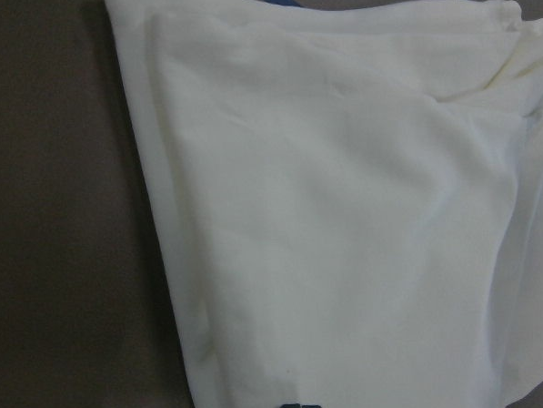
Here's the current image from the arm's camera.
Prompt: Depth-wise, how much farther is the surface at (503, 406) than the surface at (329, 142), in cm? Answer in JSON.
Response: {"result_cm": 7.0}

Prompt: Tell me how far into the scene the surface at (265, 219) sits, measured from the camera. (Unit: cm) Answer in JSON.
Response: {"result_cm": 16.2}

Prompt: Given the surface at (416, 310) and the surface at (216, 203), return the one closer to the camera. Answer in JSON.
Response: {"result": "surface at (216, 203)"}

